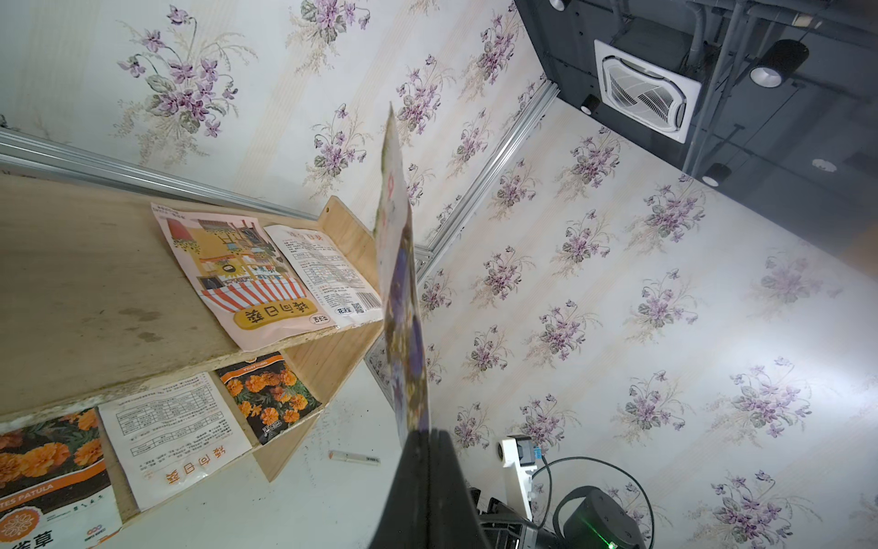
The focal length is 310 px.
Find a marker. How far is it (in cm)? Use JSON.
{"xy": [336, 454], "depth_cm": 71.0}
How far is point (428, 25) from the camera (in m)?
0.554
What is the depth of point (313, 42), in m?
0.465
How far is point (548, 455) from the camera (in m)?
0.784
